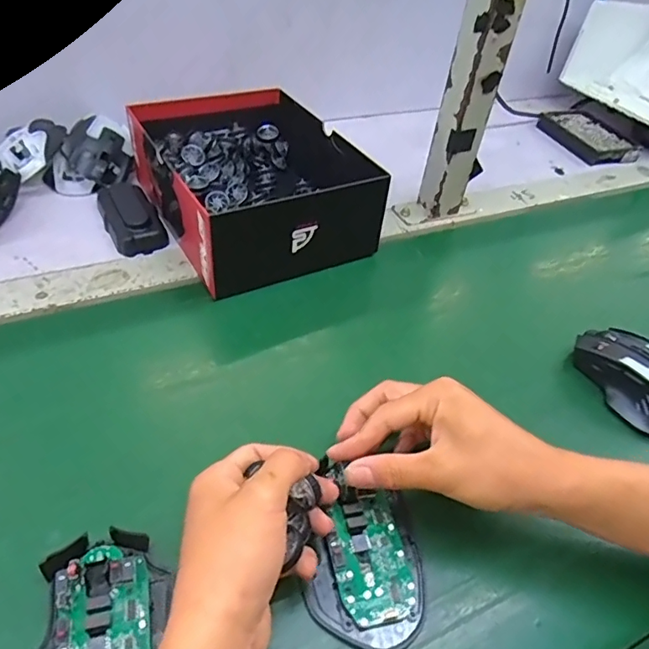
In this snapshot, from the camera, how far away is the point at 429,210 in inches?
24.03

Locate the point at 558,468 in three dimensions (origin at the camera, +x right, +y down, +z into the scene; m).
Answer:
(0.134, 0.082, 0.301)

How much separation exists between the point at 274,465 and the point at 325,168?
1.262 ft

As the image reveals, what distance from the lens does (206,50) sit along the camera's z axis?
2.305ft

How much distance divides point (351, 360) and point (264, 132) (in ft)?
1.028

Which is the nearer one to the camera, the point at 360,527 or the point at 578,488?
the point at 578,488

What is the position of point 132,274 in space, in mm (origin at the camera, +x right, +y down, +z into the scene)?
(-182, -47, 497)

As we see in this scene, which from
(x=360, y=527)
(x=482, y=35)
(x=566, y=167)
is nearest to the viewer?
(x=360, y=527)

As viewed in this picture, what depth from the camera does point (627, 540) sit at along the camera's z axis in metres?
0.307

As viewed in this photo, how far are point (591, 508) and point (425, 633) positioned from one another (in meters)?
0.119

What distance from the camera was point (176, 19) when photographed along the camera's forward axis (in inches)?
26.62

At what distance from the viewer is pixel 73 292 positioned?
0.472m

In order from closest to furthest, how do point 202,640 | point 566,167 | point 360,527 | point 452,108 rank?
point 202,640 < point 360,527 < point 452,108 < point 566,167

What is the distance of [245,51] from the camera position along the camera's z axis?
27.52 inches

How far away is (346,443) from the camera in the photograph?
1.108 feet

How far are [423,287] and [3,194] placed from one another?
488 millimetres

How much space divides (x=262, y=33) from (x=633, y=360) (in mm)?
585

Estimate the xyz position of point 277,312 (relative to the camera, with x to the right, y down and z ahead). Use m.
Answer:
(-0.053, -0.014, 0.601)

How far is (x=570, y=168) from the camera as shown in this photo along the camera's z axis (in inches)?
29.54

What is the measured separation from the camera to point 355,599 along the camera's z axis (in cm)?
30.5

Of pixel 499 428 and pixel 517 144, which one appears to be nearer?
pixel 499 428

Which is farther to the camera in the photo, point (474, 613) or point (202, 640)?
point (474, 613)

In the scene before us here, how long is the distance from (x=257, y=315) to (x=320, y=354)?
0.468ft
